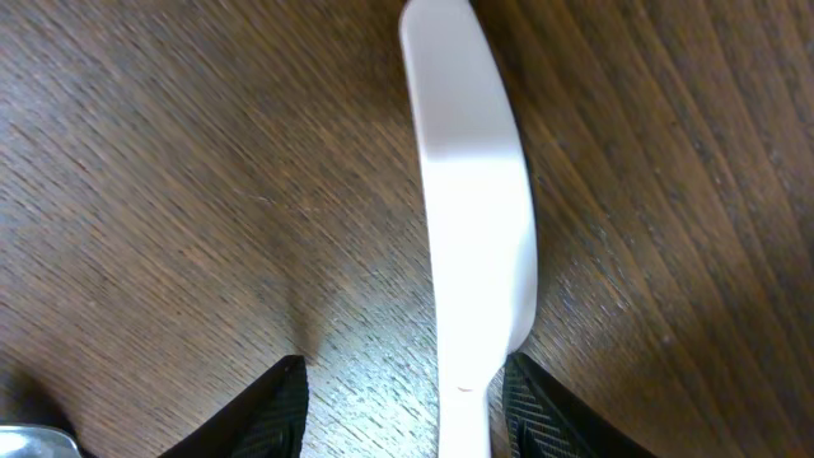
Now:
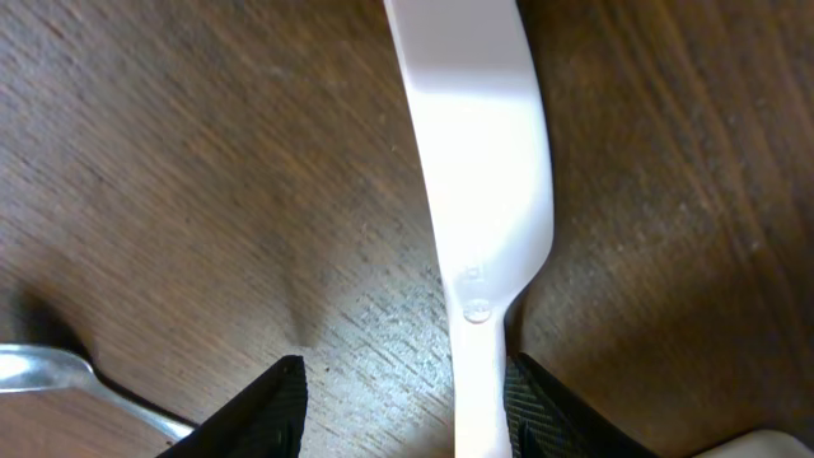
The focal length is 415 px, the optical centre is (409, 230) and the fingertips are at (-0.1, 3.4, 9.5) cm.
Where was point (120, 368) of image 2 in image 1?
[102, 443]
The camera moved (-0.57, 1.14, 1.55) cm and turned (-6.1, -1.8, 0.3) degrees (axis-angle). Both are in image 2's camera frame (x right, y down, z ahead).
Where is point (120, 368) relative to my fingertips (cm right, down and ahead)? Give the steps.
Match in image 1: (102, 443)
Lens distortion: small, but the point shifts too little to triangulate reliably
Estimated depth ≈ 10.8 cm
Right of the camera = (x - centre x) * depth / focal length = (120 - 409) * 10.8 / 415 = -7.5 cm
Down from the camera = (y - centre y) * depth / focal length = (368 - 230) * 10.8 / 415 = 3.6 cm
Offset = (right, down, depth) - fingertips = (-7.5, 3.6, 10.8) - (-0.1, 3.4, 9.5) = (-7.4, 0.2, 1.3) cm
Between the fingers? no
